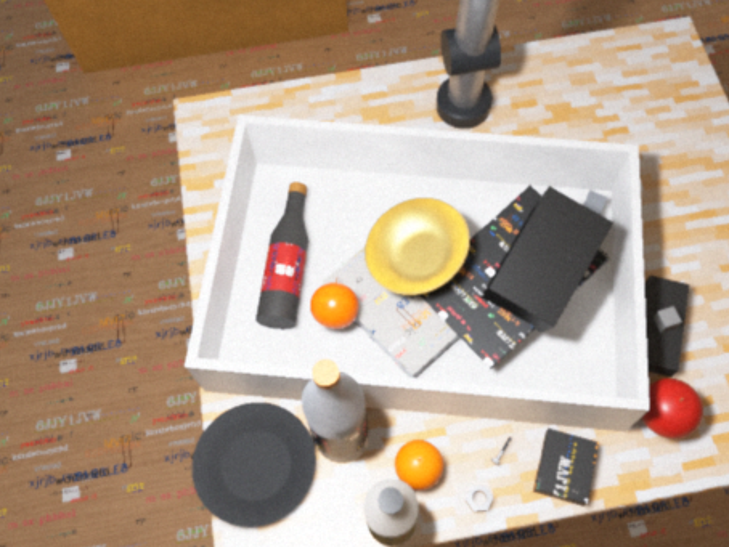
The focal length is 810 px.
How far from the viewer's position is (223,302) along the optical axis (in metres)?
1.203

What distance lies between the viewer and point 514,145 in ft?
3.960

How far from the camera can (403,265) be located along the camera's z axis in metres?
1.177

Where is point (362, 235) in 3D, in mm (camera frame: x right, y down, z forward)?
(-4, -60, 1278)

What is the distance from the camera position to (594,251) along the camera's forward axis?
1.074 meters

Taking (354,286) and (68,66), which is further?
(68,66)

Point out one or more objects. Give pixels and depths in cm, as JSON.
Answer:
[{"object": "bottle", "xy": [390, 512], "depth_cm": 93.9}, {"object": "plate", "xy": [254, 464], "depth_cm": 113.6}, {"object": "box", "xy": [548, 260], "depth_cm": 107.3}, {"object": "bowl", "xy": [416, 246], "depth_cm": 118.4}]

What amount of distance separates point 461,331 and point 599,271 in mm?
253

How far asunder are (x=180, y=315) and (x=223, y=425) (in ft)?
3.518

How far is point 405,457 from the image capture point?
107.8 centimetres

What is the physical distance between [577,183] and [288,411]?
0.575 metres

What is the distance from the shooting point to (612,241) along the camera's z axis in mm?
1257

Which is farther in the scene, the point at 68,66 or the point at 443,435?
the point at 68,66

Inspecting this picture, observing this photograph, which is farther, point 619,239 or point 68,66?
point 68,66

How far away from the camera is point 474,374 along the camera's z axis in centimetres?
117.8

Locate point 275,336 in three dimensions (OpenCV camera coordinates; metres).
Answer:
(-0.132, 0.093, 1.214)

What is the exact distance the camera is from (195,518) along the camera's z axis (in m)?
1.957

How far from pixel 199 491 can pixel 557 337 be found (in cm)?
55.2
